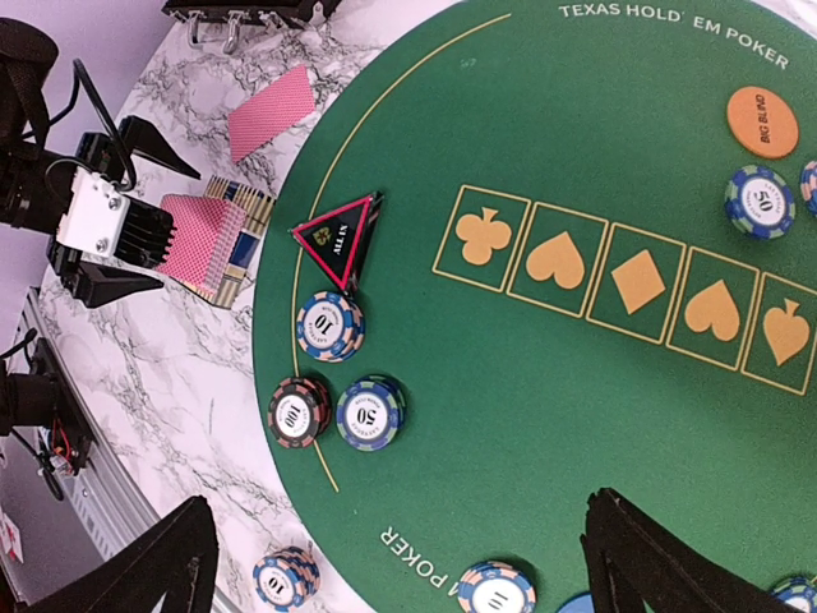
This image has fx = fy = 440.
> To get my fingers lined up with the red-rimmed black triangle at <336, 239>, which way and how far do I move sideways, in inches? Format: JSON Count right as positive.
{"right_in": -1.5}
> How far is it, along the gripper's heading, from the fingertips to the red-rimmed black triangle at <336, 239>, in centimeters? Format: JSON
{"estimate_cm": 20.0}
